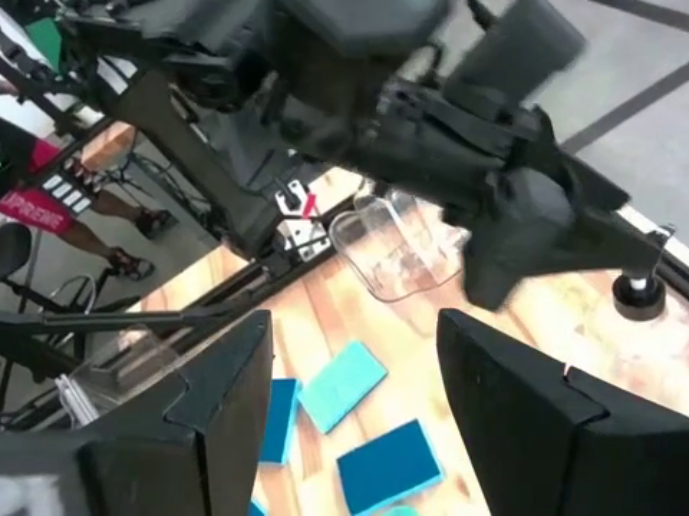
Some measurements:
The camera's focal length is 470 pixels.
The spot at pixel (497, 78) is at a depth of 22 cm.
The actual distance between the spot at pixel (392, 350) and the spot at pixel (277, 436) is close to 18 cm.
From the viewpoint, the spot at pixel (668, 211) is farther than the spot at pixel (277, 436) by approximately 82 cm.
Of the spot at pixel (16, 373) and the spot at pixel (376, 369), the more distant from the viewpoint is the spot at pixel (16, 373).
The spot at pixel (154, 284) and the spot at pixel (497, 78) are 234 cm apart.
